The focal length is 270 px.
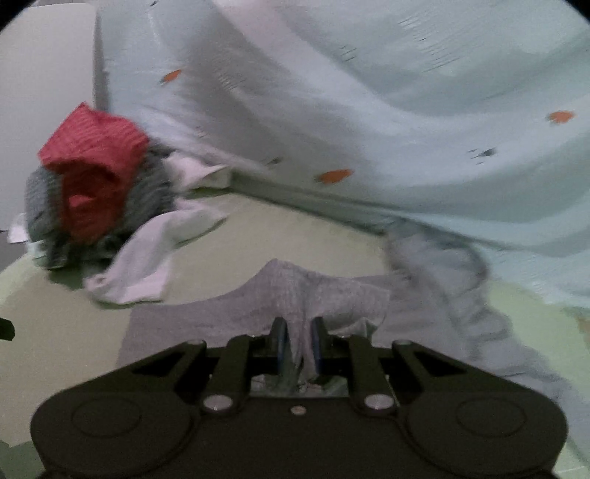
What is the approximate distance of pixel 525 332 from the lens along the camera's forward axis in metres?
0.386

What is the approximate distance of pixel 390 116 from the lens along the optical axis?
402 millimetres

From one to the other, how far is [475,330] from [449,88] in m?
0.390

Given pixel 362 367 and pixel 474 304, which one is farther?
pixel 474 304

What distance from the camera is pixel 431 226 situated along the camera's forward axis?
1.538 feet

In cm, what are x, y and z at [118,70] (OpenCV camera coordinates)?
(-52.2, -53.8, 50.9)

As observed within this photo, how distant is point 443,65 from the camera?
324mm

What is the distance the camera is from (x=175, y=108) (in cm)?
52.6

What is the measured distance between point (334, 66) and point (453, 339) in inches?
18.72

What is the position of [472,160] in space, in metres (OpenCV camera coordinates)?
(0.283, -0.163, 0.371)

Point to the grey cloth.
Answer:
(295, 294)

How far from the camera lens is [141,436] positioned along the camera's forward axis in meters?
0.039

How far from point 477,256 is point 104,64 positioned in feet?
3.660

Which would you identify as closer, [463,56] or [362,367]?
[362,367]

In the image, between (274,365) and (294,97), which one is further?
(294,97)

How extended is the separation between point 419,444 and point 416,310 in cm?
34.3

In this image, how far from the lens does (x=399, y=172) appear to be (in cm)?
42.9

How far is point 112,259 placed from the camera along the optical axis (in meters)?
0.339
